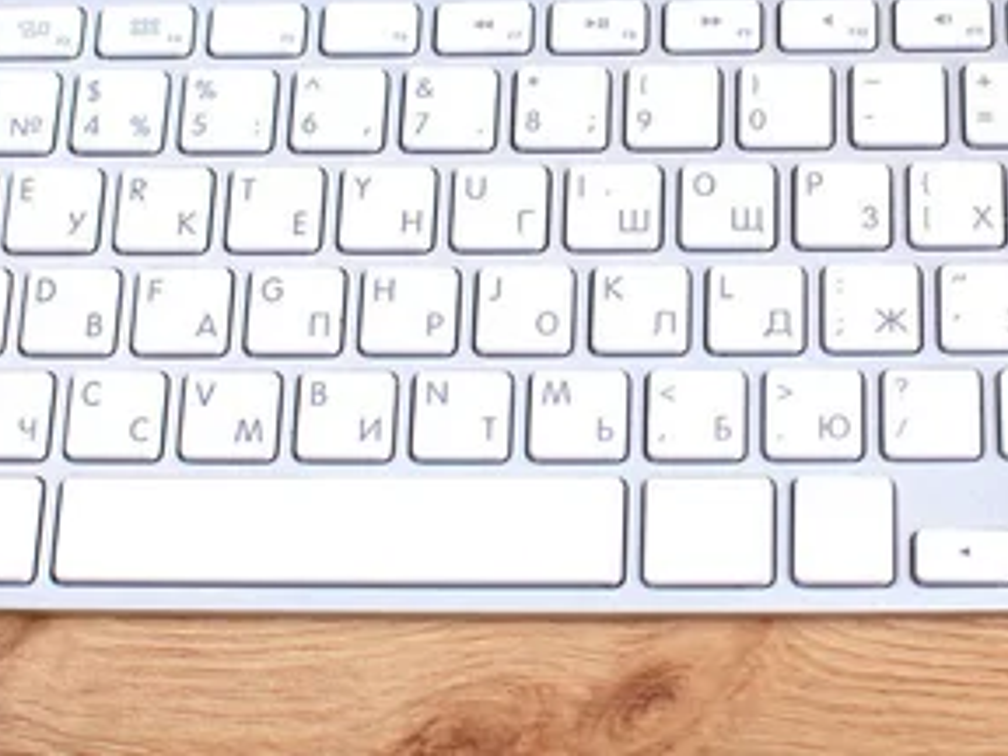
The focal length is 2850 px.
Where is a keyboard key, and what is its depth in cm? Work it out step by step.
Pixel: (341, 533)
Edges: (61, 533), (621, 533)
Span in pixels = 621 - 61 = 560 px
True span ≈ 9.2 cm
Depth = focal length × true span / span in pixels = 2850 × 9.2 / 560 = 46.8 cm
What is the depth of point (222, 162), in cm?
49.0
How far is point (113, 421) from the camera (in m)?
0.474
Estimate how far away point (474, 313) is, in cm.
47.8
